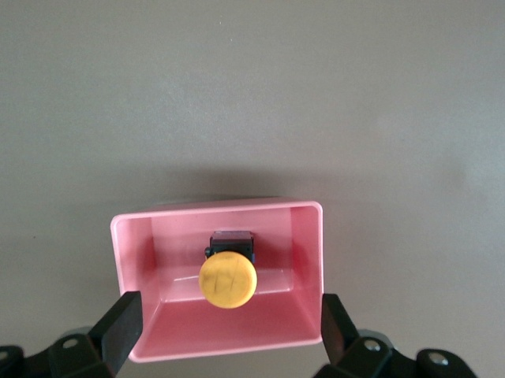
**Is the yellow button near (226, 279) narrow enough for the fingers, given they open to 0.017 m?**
No.

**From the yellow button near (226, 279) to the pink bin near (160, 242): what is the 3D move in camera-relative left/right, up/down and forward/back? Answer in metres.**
0.067 m left, 0.012 m up, 0.075 m forward.

